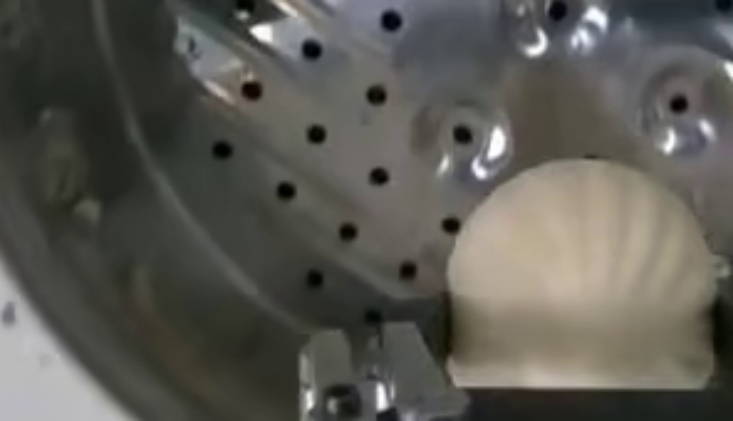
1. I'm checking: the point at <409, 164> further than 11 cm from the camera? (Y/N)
Y
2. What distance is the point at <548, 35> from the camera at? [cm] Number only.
23.8
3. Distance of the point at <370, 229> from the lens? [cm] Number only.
27.5
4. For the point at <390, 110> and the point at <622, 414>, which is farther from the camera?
point at <390, 110>
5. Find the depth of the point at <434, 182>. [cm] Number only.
26.5
